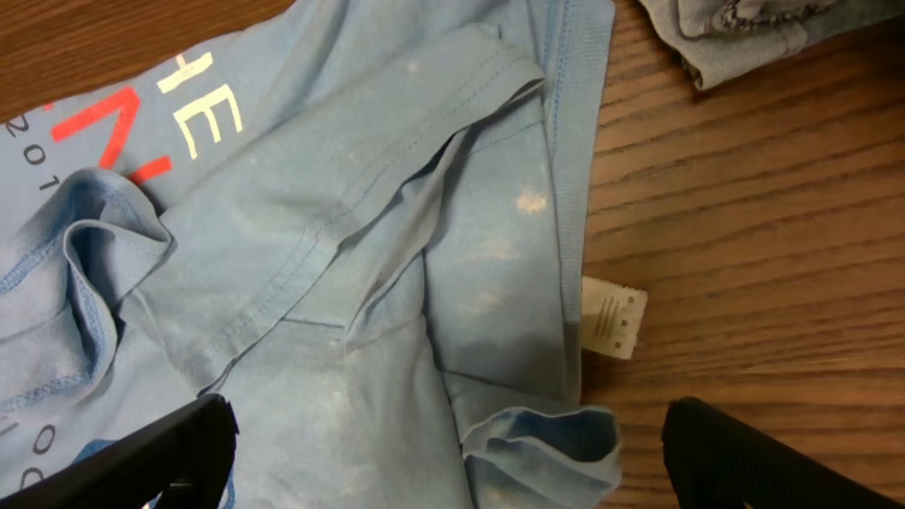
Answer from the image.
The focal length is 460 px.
Question: How far to go forward till I'm level with the small white tag? (in inches)
Answer: 3.0

Question: How far sideways must you move the gripper to be aligned with the small white tag? (in inches)
Answer: right by 2.4

